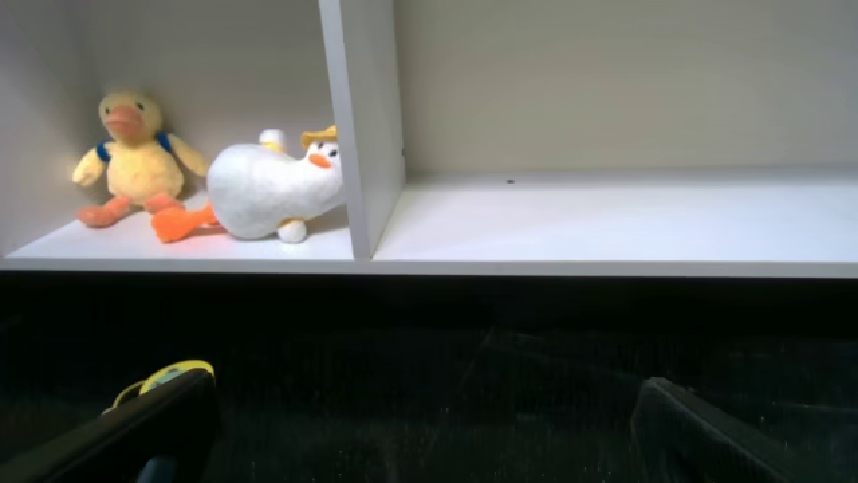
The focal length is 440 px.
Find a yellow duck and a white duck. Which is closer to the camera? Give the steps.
Yellow duck: at (138, 154), depth ≈ 41.0 cm
White duck: at (272, 192), depth ≈ 33.3 cm
Comparison: 33.3 < 41.0
Closer to the camera: white duck
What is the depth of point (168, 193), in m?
0.42
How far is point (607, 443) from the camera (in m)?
0.27
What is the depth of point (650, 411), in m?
0.09
